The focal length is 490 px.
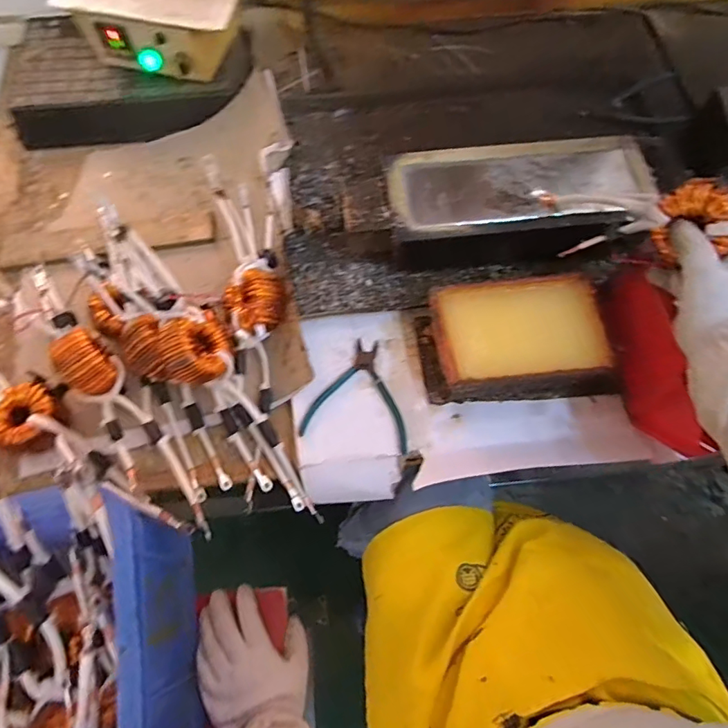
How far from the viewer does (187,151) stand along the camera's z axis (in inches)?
30.05

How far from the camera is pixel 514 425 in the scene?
589 mm

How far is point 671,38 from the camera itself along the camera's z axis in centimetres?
85.0

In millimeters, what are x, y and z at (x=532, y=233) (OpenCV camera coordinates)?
(215, -167, 626)

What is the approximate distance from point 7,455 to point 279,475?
33.3 centimetres

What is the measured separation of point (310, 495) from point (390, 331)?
0.230 m

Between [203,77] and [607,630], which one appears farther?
[203,77]

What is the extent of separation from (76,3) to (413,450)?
2.470 ft

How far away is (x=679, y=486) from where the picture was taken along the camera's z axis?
1.227 metres

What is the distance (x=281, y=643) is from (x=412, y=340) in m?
0.387

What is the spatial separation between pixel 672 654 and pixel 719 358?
268 mm

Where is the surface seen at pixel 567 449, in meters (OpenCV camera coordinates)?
(0.234, 0.098, 0.563)

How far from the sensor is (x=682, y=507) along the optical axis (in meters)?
1.220

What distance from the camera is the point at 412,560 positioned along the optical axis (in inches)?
20.64

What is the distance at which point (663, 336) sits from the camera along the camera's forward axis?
1.750ft

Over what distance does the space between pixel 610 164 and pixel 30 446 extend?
808 mm

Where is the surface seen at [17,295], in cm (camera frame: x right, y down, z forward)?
(-46.8, -9.2, 66.2)

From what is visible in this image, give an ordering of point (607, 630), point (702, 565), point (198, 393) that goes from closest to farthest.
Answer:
1. point (607, 630)
2. point (198, 393)
3. point (702, 565)

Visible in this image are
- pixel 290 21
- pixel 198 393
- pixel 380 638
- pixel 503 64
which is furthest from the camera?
pixel 503 64

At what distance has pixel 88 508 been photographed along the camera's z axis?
432 mm

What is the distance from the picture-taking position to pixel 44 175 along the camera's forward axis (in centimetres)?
75.6

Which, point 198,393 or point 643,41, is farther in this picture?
point 643,41

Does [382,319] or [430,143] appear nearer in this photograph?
[382,319]
